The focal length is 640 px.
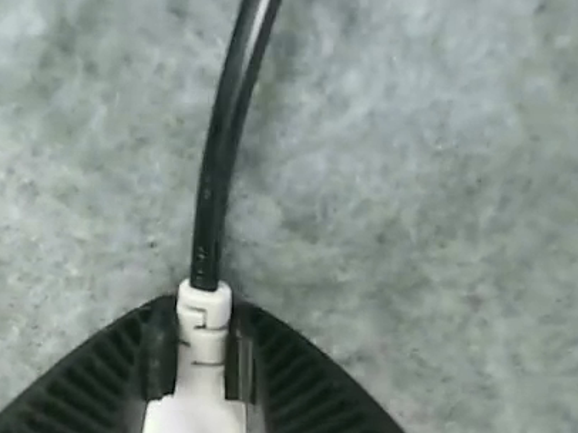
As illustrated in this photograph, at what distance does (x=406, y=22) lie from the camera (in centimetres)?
10.0

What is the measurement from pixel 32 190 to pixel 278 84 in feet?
0.149

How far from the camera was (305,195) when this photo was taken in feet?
0.365

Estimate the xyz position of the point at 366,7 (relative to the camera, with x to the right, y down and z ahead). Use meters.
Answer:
(0.012, -0.032, 0.099)

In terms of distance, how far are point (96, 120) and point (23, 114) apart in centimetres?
1.2

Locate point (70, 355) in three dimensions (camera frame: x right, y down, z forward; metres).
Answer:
(-0.035, 0.022, 0.102)

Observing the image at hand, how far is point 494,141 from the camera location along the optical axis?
109 millimetres

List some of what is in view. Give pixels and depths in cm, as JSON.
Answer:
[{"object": "white two-prong plug", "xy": [195, 422], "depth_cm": 12.2}]

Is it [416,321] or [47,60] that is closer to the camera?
[47,60]

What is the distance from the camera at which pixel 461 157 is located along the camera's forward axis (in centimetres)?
11.0

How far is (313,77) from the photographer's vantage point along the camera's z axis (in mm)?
103

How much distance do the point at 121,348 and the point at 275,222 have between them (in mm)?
34

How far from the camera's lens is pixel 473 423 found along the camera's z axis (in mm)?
135

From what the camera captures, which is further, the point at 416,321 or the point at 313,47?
the point at 416,321

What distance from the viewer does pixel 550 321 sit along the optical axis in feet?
0.411

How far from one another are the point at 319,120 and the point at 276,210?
1.7 centimetres

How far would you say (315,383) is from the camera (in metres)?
0.102
